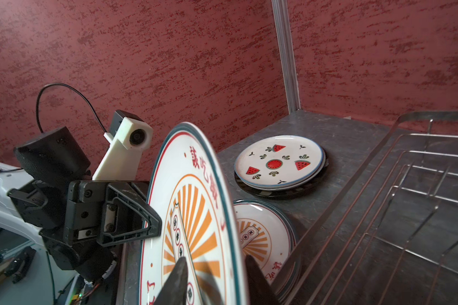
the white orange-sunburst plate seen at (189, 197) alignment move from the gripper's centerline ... 0.6 inches to the left / 0.3 inches up
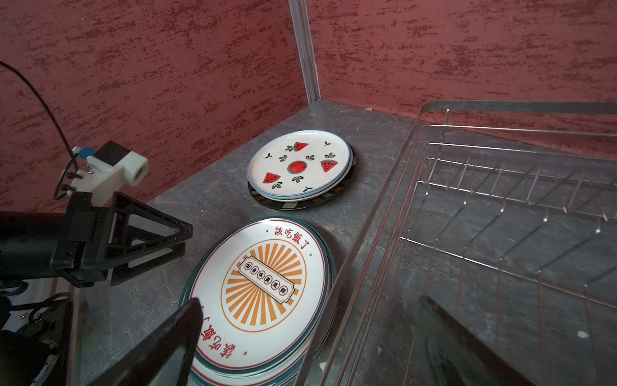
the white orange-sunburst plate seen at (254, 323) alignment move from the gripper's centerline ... 2.2 inches to the left / 6.0 inches down
